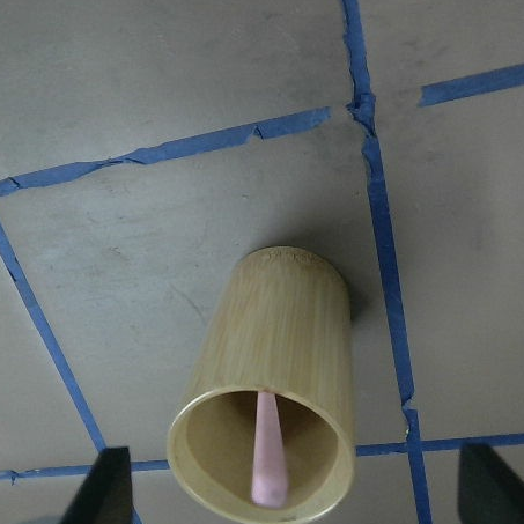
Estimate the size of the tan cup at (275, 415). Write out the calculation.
True size ≈ 14.4 cm
Edge pixels: (236, 519), (332, 267)
Size in pixels = √((332 − 236)² + (519 − 267)²) = 270 px
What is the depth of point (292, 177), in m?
0.30
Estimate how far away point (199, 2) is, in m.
0.27
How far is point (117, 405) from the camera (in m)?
0.40
